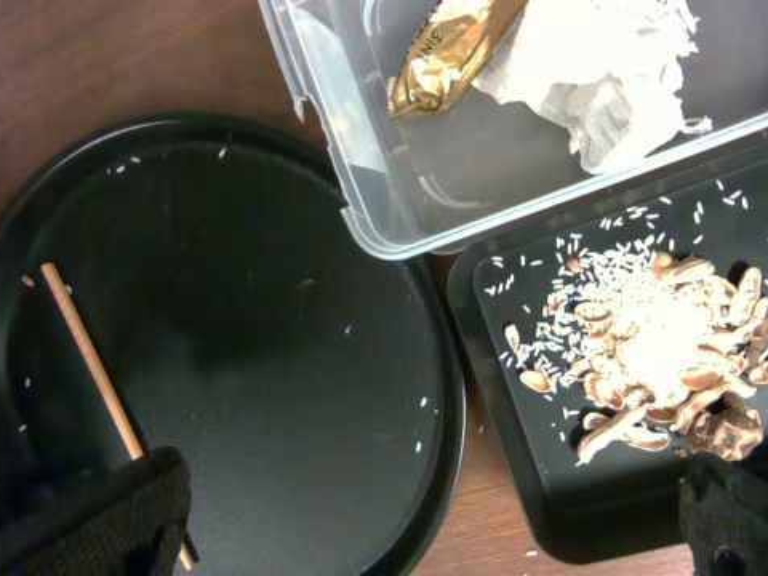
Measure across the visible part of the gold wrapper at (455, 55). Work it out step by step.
Real span ≈ 3.8 cm
Opposite edges: (420, 32), (479, 71)
Span in pixels = √((479 − 420)² + (71 − 32)²) = 71 px
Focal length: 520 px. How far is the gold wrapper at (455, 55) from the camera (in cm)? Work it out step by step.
Depth = focal length × real span / span in pixels = 520 × 3.8 / 71 = 27.8 cm
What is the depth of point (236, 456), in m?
0.36
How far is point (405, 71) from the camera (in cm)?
28.9
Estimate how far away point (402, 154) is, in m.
0.32
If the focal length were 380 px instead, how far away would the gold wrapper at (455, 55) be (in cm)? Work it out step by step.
Depth = focal length × real span / span in pixels = 380 × 3.8 / 71 = 20.3 cm
